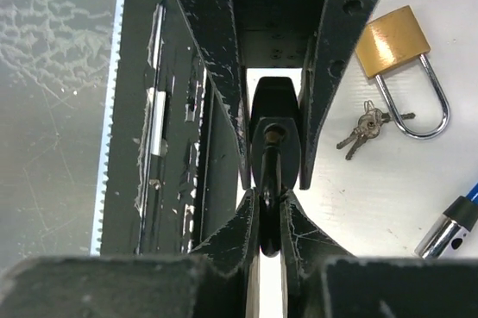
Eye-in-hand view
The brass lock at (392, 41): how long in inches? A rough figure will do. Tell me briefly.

Roughly 4 in.

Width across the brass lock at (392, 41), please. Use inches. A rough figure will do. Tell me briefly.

2 in or so.

